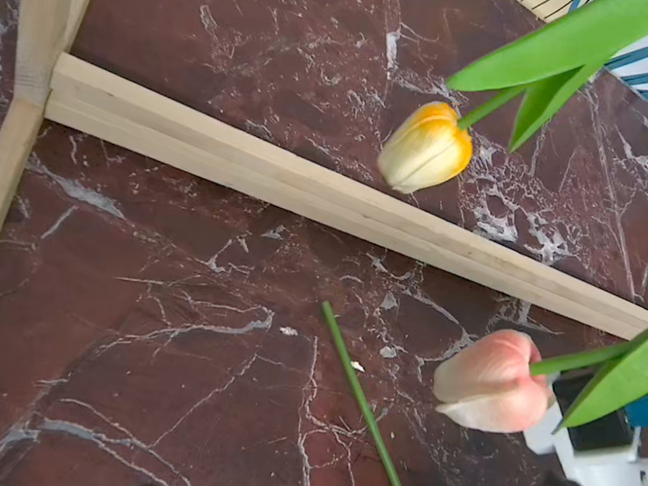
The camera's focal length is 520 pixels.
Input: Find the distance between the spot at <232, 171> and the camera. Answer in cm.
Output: 29.9
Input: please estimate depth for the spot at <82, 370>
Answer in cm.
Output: 26.2
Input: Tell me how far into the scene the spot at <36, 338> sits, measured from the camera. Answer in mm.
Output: 256
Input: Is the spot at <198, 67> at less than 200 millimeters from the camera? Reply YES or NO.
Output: NO
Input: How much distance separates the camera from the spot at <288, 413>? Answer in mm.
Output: 308
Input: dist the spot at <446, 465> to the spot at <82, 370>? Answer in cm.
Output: 23.2
